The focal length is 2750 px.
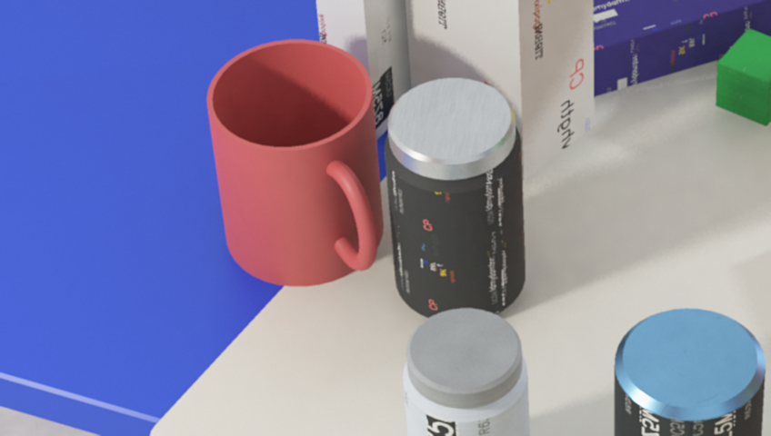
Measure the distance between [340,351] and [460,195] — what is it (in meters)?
0.127

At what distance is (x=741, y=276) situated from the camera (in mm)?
1538

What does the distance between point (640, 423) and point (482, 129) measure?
19.6 cm

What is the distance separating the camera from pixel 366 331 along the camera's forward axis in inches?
60.06

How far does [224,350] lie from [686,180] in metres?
0.290

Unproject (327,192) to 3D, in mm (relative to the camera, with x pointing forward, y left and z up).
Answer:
(1506, 32, 14)

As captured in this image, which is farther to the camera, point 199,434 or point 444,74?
point 444,74

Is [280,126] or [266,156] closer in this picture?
[266,156]

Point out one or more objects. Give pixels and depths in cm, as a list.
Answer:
- block (746,78): 160.7 cm
- jar (455,197): 144.9 cm

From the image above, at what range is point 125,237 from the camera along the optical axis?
5.216ft

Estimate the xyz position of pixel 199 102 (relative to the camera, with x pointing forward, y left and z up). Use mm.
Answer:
(1669, 113, 70)

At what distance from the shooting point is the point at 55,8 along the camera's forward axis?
1.740m

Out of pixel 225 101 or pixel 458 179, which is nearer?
pixel 458 179

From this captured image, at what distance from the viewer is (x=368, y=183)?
5.019ft

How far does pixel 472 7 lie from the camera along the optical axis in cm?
154.2

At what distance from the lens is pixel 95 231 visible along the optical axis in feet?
5.233

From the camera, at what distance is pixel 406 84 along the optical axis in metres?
1.641

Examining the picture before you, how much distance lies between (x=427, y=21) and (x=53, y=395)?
30.4cm
